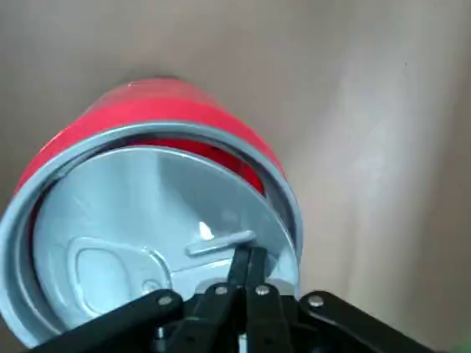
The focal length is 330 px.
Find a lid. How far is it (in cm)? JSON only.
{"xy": [142, 219], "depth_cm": 15.1}
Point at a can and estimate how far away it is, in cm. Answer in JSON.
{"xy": [159, 117], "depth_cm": 14.2}
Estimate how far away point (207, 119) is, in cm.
14.7
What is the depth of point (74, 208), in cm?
14.7
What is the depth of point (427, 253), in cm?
56.0
